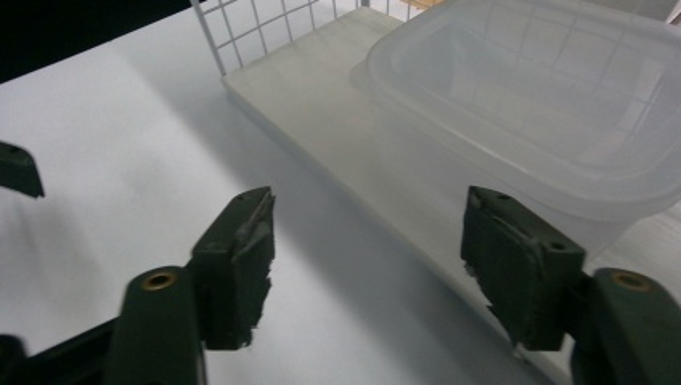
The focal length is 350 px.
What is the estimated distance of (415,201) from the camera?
0.183 metres

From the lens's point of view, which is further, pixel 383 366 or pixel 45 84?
pixel 45 84

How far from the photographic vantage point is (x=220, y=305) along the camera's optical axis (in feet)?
0.228

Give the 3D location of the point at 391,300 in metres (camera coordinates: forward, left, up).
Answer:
(0.169, -0.025, -0.053)

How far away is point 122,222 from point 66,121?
5.22 inches

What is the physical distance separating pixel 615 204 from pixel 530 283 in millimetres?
52

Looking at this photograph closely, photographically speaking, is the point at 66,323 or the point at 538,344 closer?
the point at 538,344

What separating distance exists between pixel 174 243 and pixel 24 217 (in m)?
0.110

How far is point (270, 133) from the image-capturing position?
0.249 metres

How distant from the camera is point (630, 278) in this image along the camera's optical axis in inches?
2.62

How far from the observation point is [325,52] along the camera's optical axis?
279 mm

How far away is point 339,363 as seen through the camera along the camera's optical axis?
15.5 centimetres

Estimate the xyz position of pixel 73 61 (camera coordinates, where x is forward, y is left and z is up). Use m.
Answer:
(0.335, 0.258, 0.126)

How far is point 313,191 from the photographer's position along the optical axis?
21.4 cm

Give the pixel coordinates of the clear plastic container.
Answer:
(545, 103)

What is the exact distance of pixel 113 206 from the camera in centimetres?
22.3

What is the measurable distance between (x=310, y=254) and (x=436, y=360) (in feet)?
0.260

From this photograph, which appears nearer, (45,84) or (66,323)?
(66,323)
